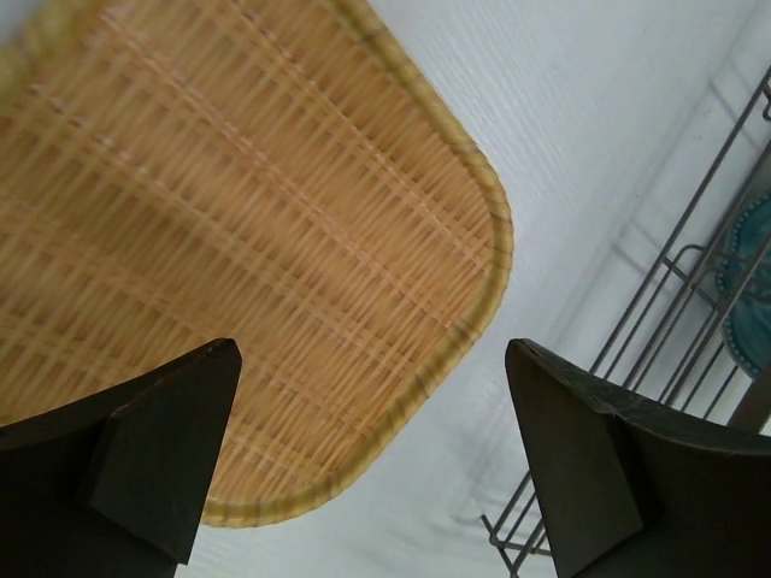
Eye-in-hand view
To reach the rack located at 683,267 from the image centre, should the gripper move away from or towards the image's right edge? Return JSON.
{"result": "towards"}
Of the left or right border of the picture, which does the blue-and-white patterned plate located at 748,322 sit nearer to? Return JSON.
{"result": "right"}
